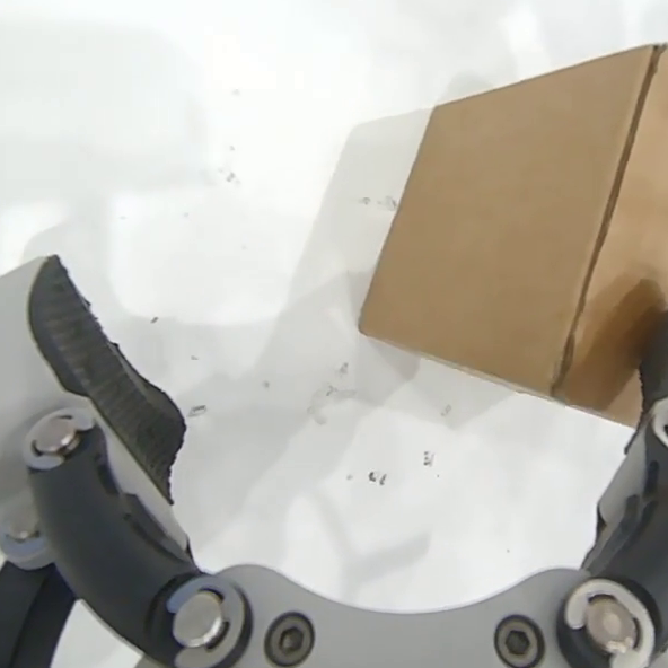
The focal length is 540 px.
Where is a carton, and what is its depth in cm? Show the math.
Pixel: (555, 245)
Edges: (542, 396), (657, 46)
Span in the image = sqrt((657 - 542)^2 + (396 - 46)^2) = 368 px
Actual span: about 7.9 cm
Distance = focal length * actual span / span in the image = 540 * 7.9 / 368 = 11.6 cm
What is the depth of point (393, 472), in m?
0.184
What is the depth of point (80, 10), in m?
0.124
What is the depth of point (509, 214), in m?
0.130
